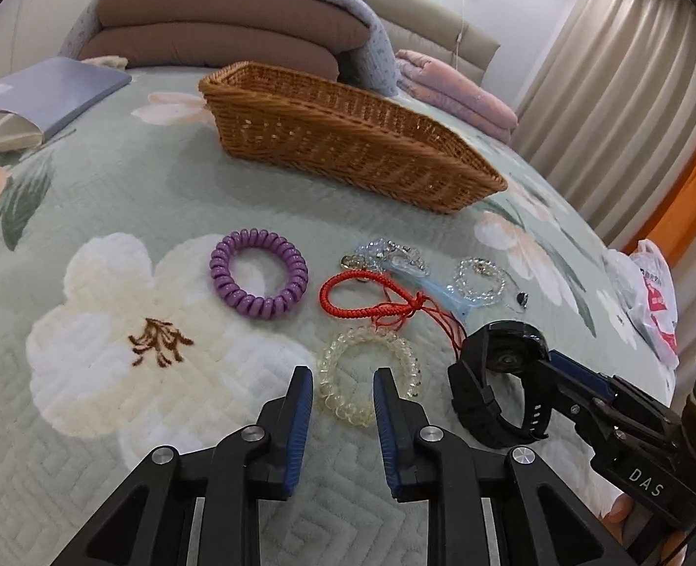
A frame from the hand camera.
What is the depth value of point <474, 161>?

303mm

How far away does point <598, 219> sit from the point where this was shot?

1271mm

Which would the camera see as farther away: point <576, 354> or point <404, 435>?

point <576, 354>

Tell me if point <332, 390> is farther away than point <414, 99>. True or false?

false

